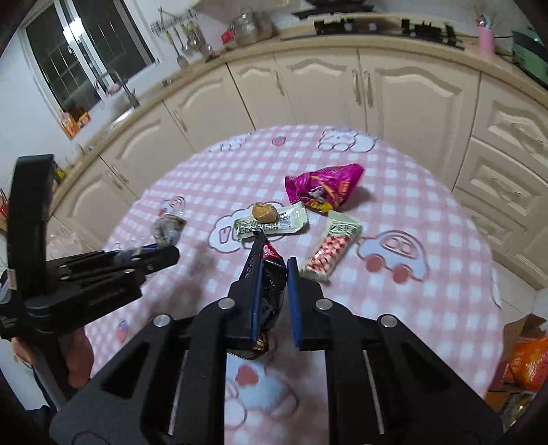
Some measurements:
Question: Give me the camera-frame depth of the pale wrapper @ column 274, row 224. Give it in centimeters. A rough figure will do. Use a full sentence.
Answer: The camera sees the pale wrapper @ column 274, row 224 at a depth of 21 centimeters.

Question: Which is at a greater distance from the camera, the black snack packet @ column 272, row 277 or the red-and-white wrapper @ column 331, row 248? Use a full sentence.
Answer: When the black snack packet @ column 272, row 277 and the red-and-white wrapper @ column 331, row 248 are compared by camera distance, the farther is the red-and-white wrapper.

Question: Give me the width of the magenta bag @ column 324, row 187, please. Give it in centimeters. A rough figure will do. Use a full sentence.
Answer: To grasp the magenta bag @ column 324, row 187, the gripper must open about 4 centimeters.

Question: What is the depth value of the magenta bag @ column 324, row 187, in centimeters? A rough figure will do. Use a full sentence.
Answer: From the lens, the magenta bag @ column 324, row 187 is about 19 centimeters away.

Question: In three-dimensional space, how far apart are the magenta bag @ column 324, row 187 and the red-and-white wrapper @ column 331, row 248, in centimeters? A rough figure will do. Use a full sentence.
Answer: Between the magenta bag @ column 324, row 187 and the red-and-white wrapper @ column 331, row 248, the distance is 6 centimeters.

